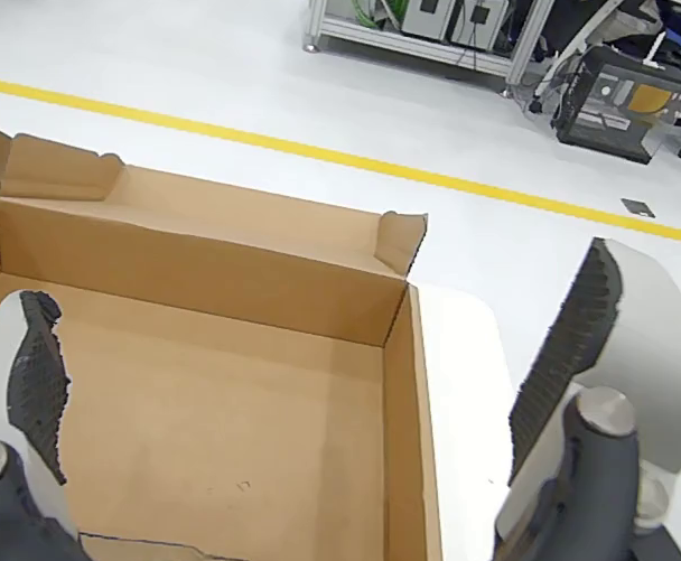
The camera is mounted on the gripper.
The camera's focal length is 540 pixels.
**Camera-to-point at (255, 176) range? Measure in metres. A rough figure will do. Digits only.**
1.9

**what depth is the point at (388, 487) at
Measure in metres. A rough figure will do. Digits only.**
0.3

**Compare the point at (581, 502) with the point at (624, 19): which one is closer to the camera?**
point at (581, 502)

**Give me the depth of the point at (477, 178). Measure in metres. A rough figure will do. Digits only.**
2.3

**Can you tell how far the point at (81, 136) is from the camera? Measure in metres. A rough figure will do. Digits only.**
1.9

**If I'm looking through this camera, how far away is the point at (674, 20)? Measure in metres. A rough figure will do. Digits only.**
3.2

